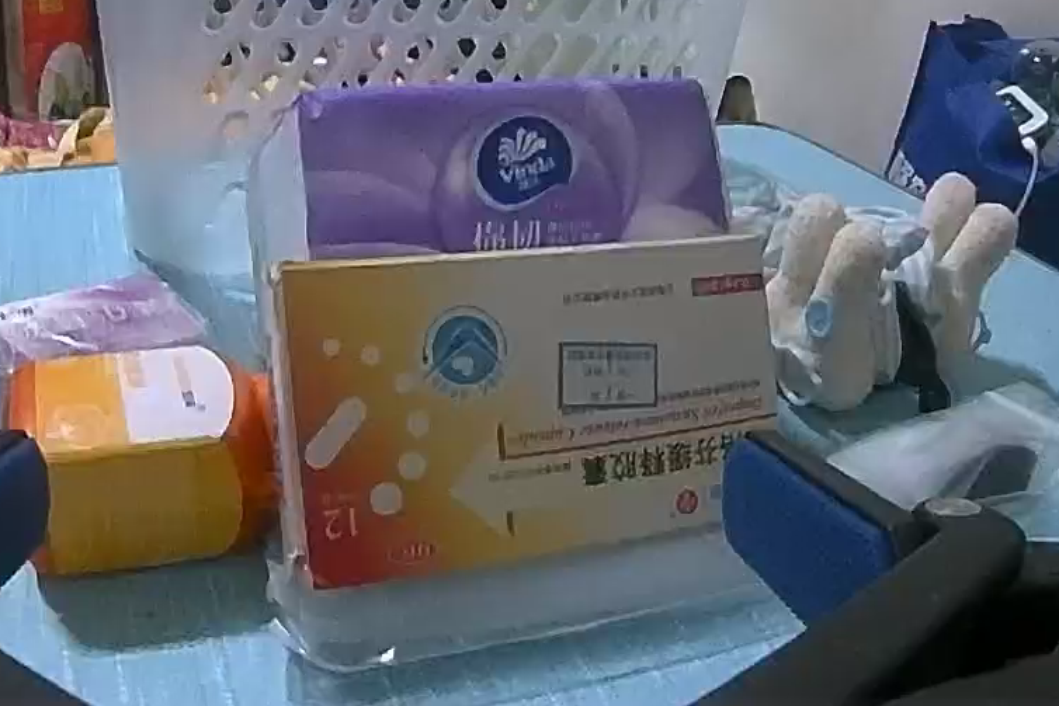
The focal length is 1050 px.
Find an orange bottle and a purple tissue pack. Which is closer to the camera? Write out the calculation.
Orange bottle: pixel (139, 454), depth ≈ 22.3 cm
Purple tissue pack: pixel (496, 164), depth ≈ 26.6 cm
Comparison: 22.3 < 26.6
Closer: orange bottle
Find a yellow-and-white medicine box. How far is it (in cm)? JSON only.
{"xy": [523, 400], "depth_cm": 22.8}
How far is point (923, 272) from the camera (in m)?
0.314
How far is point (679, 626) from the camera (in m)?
0.227
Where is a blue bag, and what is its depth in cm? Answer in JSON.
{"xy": [1030, 148], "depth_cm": 69.4}
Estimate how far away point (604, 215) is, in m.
0.270
